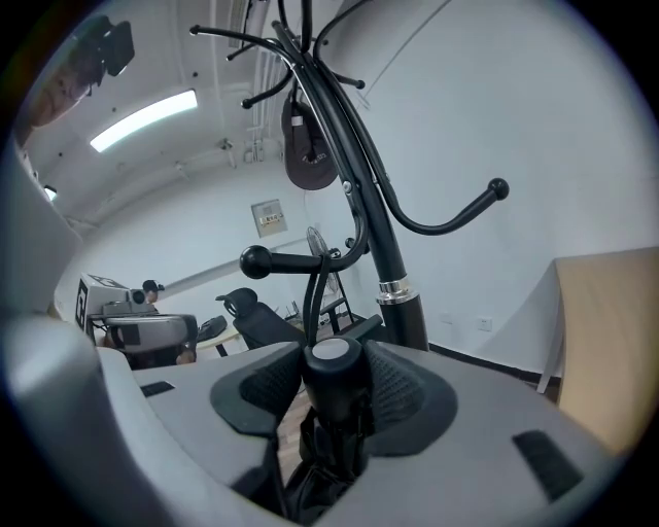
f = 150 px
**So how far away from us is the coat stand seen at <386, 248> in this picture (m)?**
0.158

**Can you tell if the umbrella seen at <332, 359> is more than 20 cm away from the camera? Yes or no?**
No

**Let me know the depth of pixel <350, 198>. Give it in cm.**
15.3

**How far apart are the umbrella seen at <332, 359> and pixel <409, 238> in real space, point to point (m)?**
1.149

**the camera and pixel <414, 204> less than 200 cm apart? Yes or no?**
Yes

